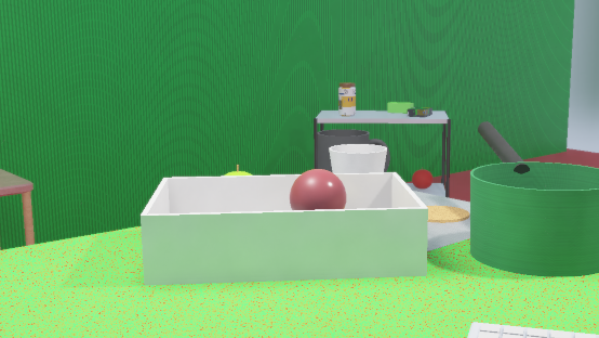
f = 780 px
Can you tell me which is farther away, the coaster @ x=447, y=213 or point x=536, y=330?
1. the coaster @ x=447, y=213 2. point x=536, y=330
1
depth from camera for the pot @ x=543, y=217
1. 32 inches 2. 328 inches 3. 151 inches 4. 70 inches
1
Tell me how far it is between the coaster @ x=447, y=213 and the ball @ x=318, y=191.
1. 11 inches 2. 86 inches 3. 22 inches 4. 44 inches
1
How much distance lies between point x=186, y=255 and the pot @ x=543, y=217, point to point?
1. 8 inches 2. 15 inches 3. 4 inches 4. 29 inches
2
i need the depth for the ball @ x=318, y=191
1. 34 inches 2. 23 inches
1
